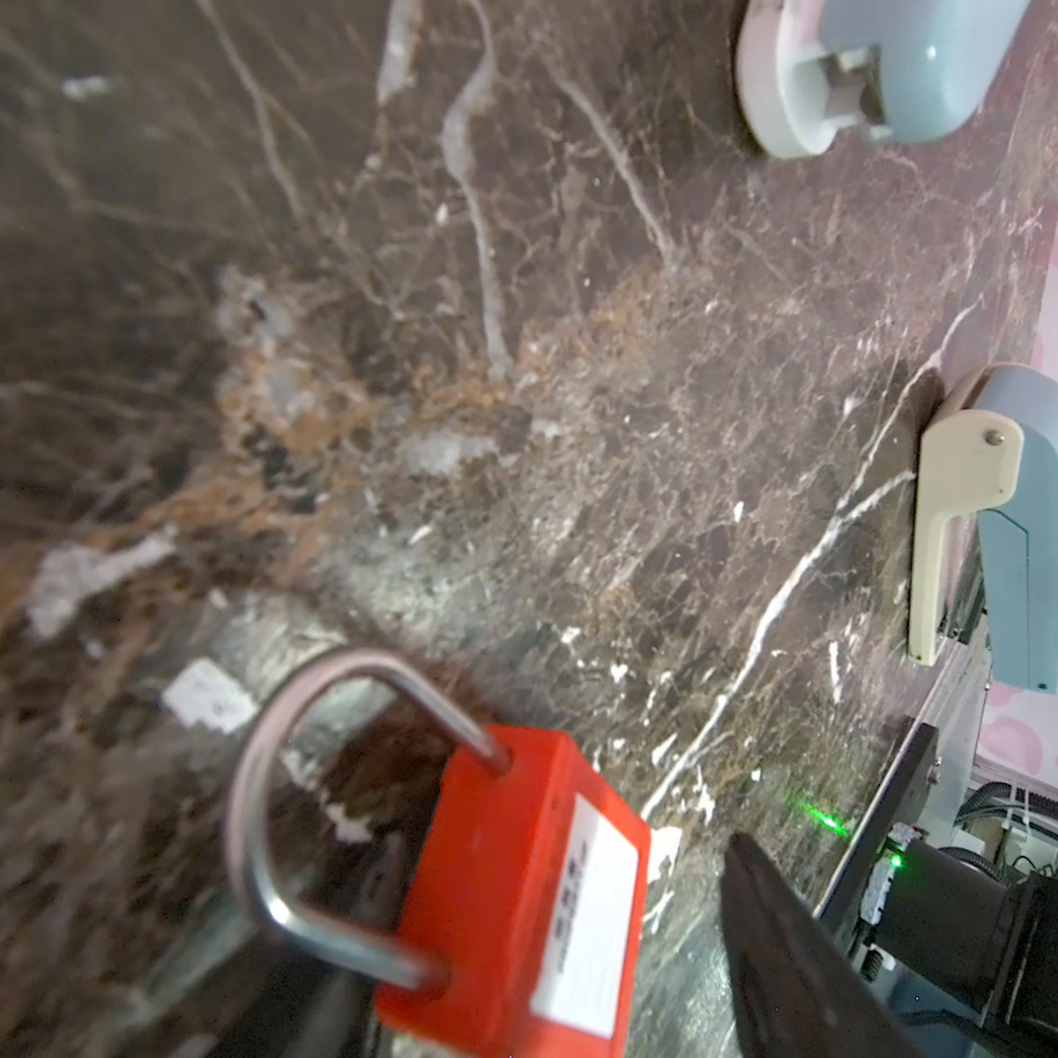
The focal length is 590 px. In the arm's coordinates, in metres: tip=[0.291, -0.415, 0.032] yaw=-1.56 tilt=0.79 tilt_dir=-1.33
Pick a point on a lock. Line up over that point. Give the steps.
Lock: at (505, 964)
Going straight down, the gripper lands at: (556, 870)
Offset right in the image ≈ -0.017 m
Offset up in the image ≈ 0.003 m
Image right, in the arm's axes = (cos(yaw), sin(yaw)) = (cos(-1.56), sin(-1.56)) = (0.011, -1.000)
Image up, in the arm's axes = (-sin(yaw), cos(yaw)) = (1.000, 0.011)
Move = offset right × image right + offset up × image up = -0.017 × (0.011, -1.000) + 0.003 × (1.000, 0.011) = (0.003, 0.017) m
Goal = tip + move = (0.291, -0.415) + (0.003, 0.017) = (0.294, -0.398) m
Length of the move = √(0.003² + 0.017²) = 0.017 m
Lined up before the move (within 0.02 m)? 0.017 < 0.02, so yes
